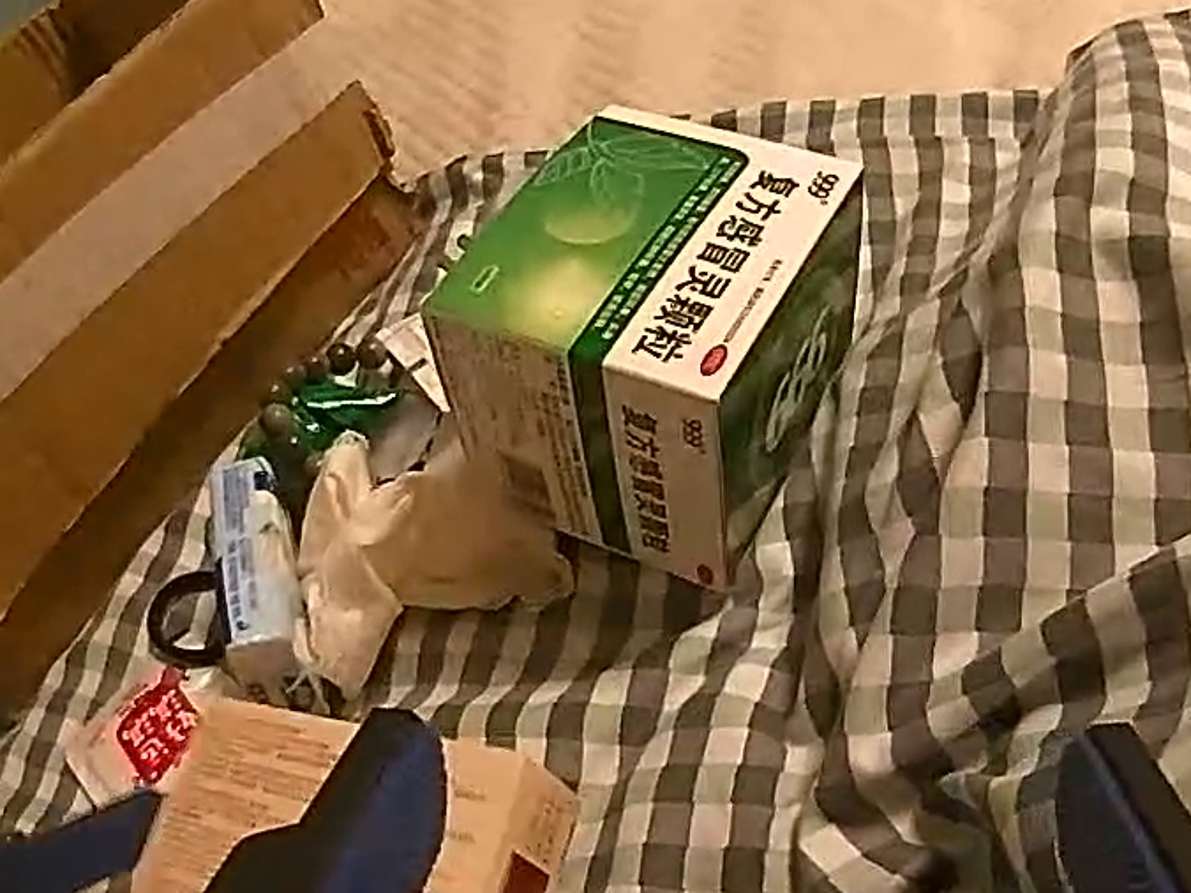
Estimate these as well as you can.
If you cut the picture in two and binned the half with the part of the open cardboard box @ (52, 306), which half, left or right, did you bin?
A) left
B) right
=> A
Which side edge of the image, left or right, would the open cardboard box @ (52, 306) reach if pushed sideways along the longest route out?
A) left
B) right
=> B
